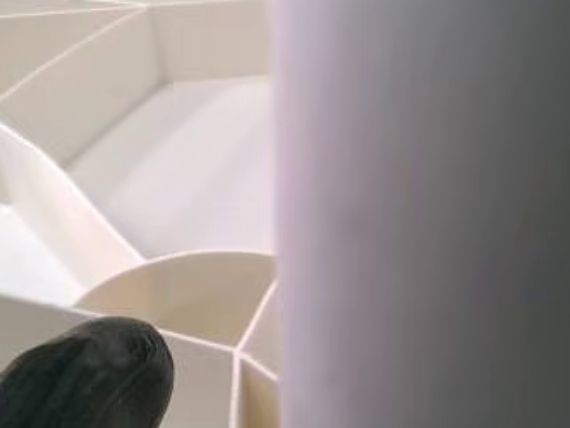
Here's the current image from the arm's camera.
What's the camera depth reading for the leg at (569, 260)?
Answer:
~4.4 cm.
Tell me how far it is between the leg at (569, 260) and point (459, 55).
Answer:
~1.6 cm.
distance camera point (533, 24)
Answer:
~4.2 cm.
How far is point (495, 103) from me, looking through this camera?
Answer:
~4.5 cm.
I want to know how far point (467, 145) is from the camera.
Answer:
~4.8 cm.
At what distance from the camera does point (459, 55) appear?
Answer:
~4.8 cm.
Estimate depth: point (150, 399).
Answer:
~8.4 cm.
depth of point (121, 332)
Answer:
~8.8 cm.
